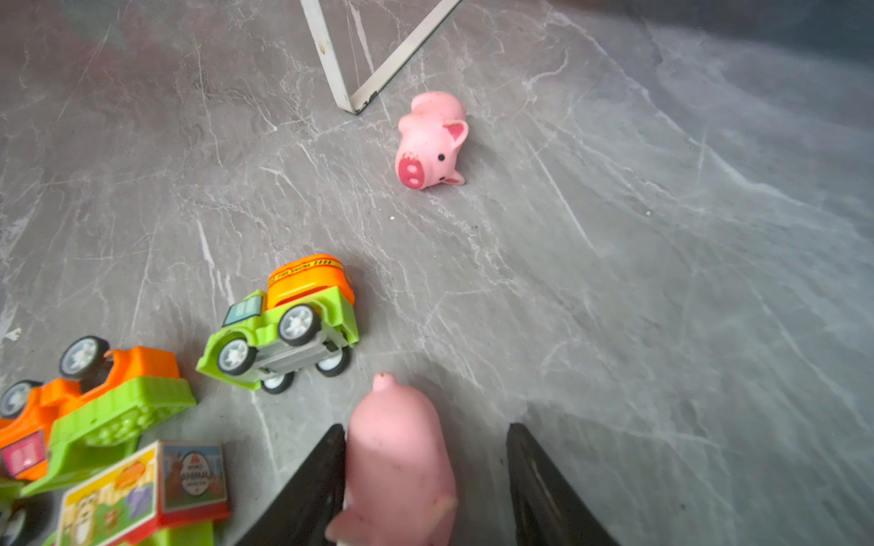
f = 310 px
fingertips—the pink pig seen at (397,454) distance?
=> 0.015 metres
